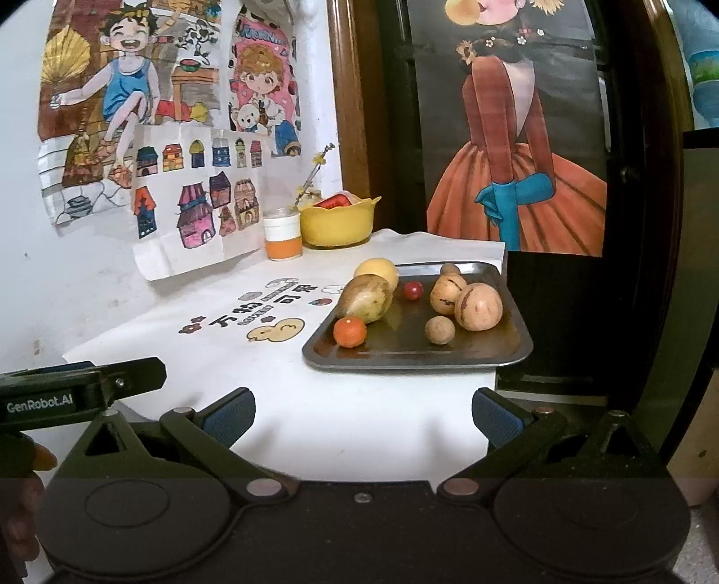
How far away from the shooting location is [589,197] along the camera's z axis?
0.824m

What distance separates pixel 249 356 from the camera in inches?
12.63

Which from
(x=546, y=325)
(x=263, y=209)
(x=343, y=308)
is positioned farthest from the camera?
(x=546, y=325)

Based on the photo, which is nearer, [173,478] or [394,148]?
[173,478]

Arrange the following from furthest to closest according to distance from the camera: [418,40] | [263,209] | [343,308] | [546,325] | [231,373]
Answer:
1. [546,325]
2. [418,40]
3. [263,209]
4. [343,308]
5. [231,373]

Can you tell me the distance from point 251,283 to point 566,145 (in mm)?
953

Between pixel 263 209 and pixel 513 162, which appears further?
pixel 513 162

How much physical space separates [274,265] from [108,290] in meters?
0.339

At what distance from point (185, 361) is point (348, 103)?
2.546ft

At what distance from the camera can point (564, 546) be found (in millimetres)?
35

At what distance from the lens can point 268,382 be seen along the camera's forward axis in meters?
0.278

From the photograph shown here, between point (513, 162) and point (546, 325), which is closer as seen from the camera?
point (513, 162)

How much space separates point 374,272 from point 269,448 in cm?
26.5

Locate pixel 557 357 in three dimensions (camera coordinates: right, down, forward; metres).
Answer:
(0.702, 0.170, 1.059)

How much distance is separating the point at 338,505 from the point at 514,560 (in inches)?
1.23

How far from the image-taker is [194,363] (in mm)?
312

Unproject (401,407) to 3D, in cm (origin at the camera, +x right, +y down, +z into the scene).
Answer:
(2.8, 7.0, 23.6)

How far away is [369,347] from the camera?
0.322 metres

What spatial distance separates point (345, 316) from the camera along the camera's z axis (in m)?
0.350

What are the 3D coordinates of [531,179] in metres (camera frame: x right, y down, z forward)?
(0.512, -0.397, 0.875)

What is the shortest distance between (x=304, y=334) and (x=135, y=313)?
0.993ft

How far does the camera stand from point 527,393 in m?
1.137

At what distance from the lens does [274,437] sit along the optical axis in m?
0.214
